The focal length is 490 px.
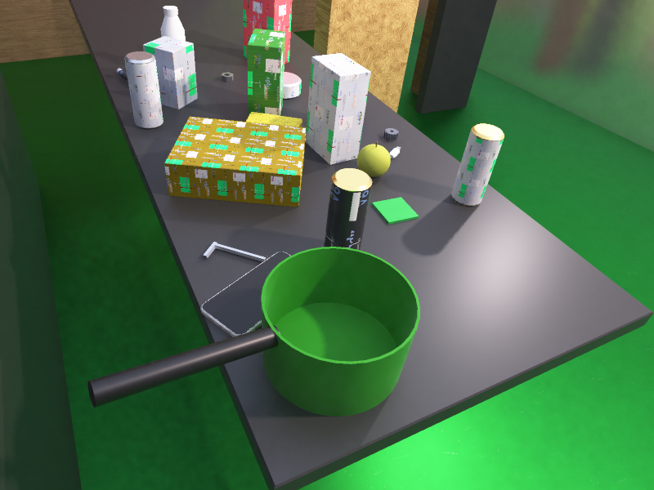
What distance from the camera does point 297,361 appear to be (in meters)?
0.478

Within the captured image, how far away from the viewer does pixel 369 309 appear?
0.630 meters

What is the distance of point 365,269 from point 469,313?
16.8 centimetres

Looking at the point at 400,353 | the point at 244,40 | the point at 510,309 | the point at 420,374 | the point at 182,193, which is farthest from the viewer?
the point at 244,40

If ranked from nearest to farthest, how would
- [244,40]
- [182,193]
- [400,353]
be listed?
[400,353] → [182,193] → [244,40]

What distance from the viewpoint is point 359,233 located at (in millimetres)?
676

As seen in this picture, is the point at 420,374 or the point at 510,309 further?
the point at 510,309

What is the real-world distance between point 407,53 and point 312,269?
1.882 m

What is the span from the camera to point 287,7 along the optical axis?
1.207 m

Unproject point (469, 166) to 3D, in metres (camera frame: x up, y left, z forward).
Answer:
(0.130, -0.235, 0.810)

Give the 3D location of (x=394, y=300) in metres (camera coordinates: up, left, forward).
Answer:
(-0.067, -0.080, 0.588)

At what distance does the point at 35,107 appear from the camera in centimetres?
248.8

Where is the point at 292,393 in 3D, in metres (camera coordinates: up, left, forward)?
(-0.156, 0.037, 0.519)

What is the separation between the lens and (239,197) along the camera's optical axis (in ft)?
2.613

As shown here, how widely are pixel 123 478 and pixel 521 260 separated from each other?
1011mm

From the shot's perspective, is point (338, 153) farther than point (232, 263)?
Yes

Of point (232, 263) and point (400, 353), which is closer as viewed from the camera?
point (400, 353)

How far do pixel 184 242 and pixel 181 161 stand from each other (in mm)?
137

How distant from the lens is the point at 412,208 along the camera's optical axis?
83.6 cm

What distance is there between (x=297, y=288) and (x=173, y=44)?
65.7cm

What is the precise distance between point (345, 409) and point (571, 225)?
76.07 inches

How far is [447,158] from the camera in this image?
0.982 m

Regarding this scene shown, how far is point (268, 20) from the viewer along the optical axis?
3.925 ft
